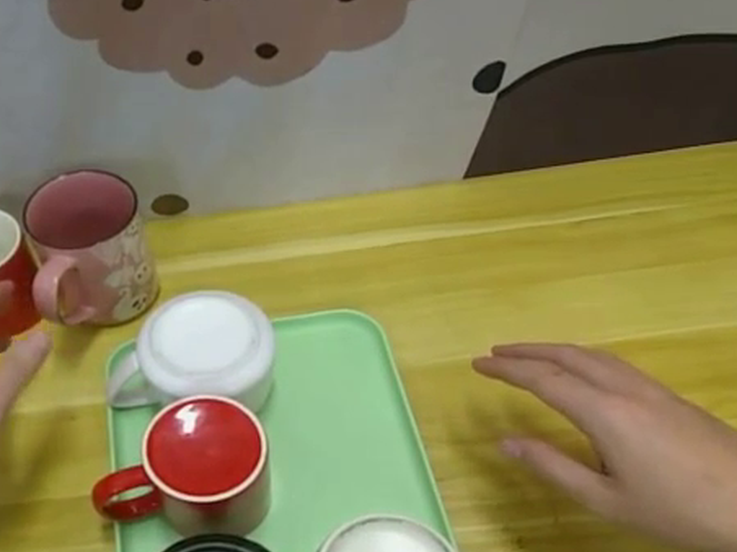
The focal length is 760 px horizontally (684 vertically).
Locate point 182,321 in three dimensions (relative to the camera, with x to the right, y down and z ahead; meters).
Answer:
(-0.125, 0.034, 0.507)

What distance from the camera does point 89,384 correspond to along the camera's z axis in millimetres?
564

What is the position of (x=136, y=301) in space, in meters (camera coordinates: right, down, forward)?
(-0.183, 0.022, 0.588)

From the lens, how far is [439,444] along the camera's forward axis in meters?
0.567

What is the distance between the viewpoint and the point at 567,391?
16.88 inches

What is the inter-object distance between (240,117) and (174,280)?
0.532 feet

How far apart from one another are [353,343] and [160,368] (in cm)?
16.4

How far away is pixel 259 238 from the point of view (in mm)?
683

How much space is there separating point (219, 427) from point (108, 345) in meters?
0.197

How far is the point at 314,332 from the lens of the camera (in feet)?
1.973

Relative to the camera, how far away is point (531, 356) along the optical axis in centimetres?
45.5

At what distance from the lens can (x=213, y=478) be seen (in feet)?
1.421

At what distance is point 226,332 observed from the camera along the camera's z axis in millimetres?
506

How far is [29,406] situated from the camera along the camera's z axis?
54.4cm

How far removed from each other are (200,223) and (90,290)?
0.155 metres

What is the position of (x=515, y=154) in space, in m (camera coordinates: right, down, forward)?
(0.126, -0.119, 0.735)
